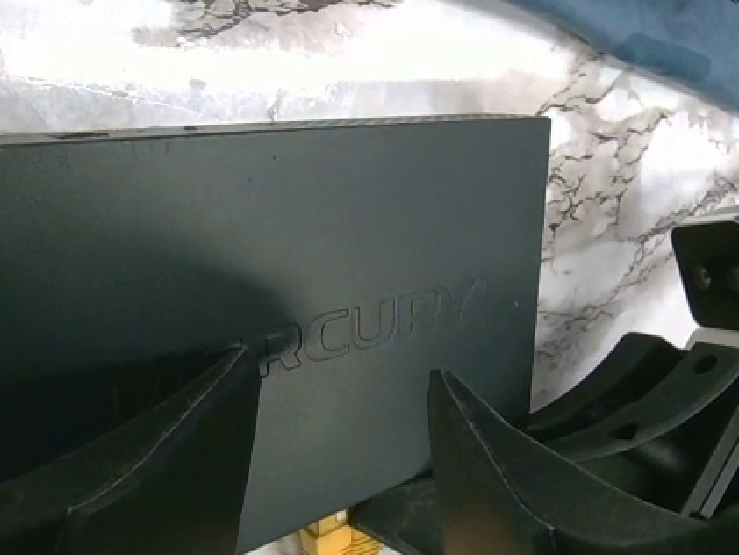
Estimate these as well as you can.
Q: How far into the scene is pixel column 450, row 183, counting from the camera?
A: Looks like 180 millimetres.
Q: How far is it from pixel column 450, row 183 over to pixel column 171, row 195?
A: Close to 76 millimetres.
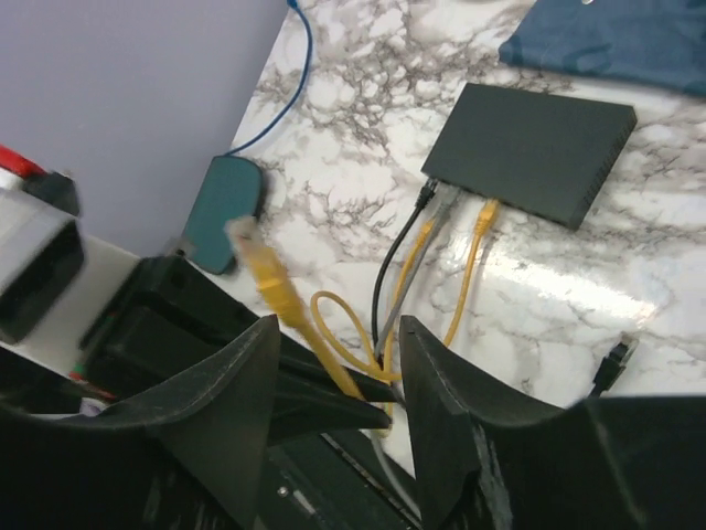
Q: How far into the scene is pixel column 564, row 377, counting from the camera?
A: Looks like 330 millimetres.
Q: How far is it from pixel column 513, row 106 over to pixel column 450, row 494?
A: Close to 385 millimetres.
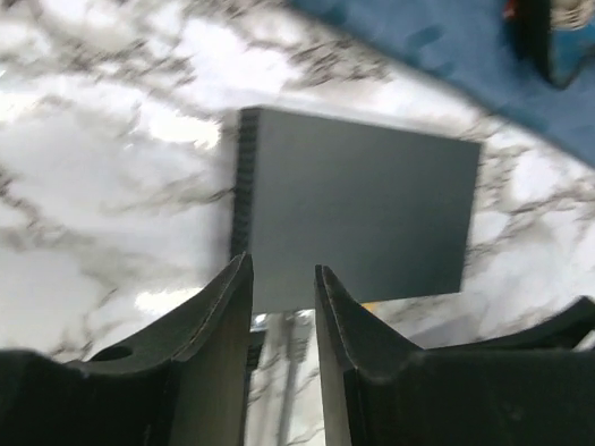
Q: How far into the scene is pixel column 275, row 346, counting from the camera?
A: Looks like 256 millimetres.
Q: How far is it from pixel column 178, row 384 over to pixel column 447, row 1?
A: Close to 275 millimetres.
